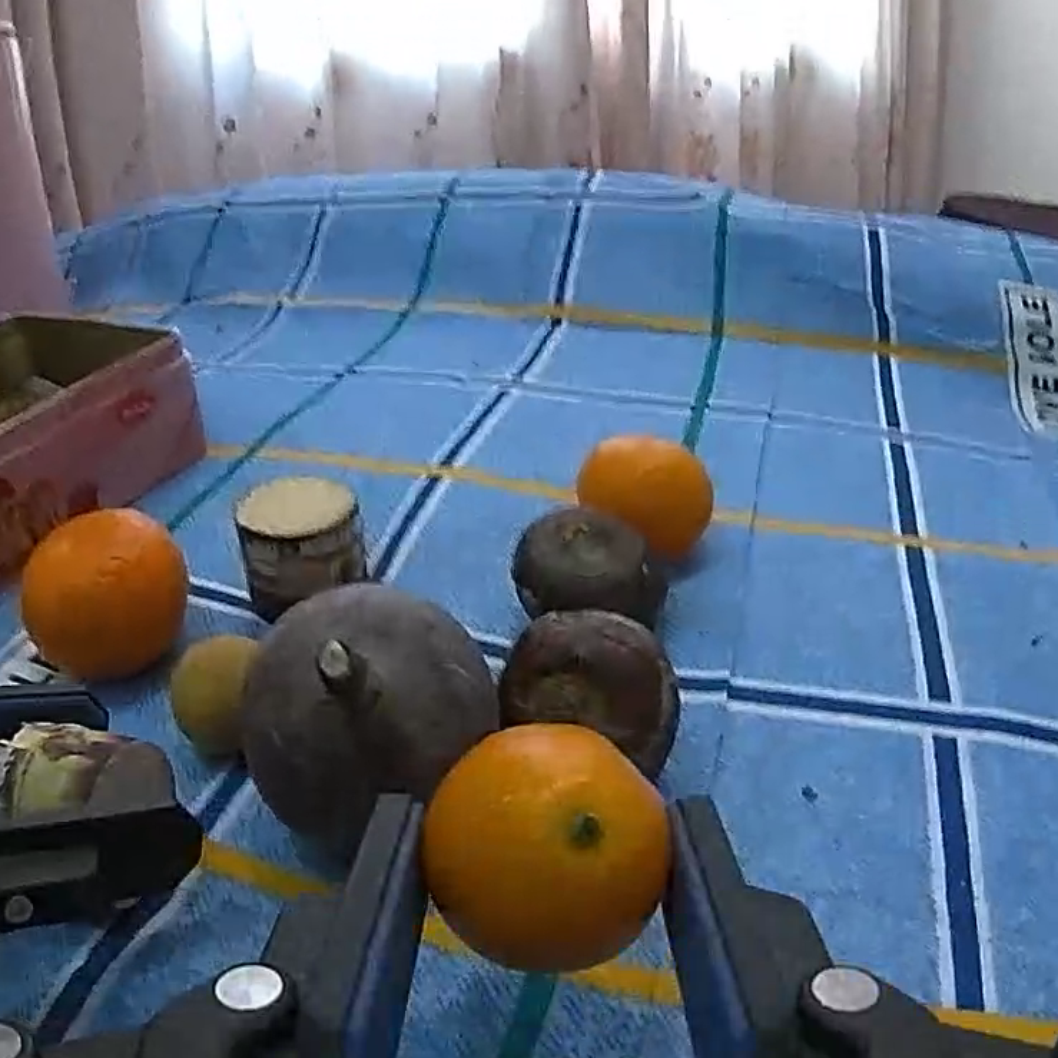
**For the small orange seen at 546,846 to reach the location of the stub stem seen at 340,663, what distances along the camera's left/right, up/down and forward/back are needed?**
31 millimeters left, then 19 millimeters up, then 32 millimeters forward.

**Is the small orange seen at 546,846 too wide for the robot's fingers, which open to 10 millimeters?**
Yes.

